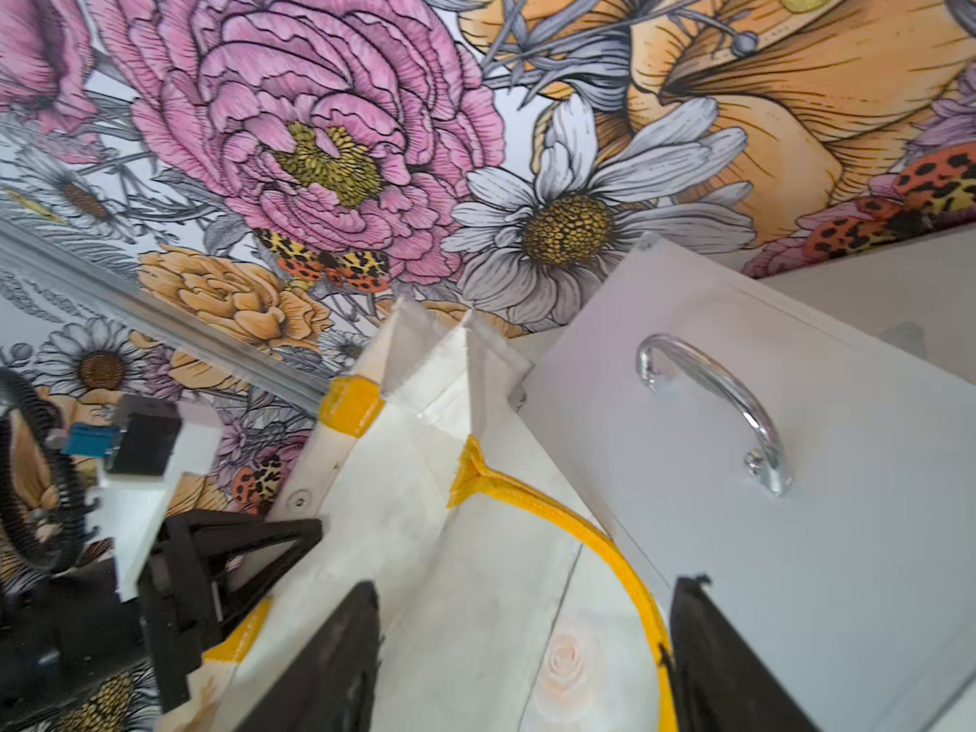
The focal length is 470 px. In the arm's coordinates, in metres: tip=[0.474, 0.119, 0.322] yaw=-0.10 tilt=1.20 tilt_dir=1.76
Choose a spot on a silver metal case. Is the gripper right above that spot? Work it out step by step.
Silver metal case: pixel (884, 508)
Where the gripper would land: (752, 656)
Error right in the picture ≈ 0.066 m
Error up in the picture ≈ 0.047 m
Picture right, in the arm's axes = (cos(yaw), sin(yaw)) = (cos(-0.10), sin(-0.10)) = (0.995, -0.100)
Picture up, in the arm's axes = (-sin(yaw), cos(yaw)) = (0.100, 0.995)
Move = error right × picture right + error up × picture up = 0.066 × (0.995, -0.100) + 0.047 × (0.100, 0.995) = (0.070, 0.040) m
Goal = tip + move = (0.474, 0.119) + (0.070, 0.040) = (0.544, 0.159) m
Distance to move = √(0.070² + 0.040²) = 0.081 m
Lined up (within 0.02 m)? 0.081 ≥ 0.02, so no
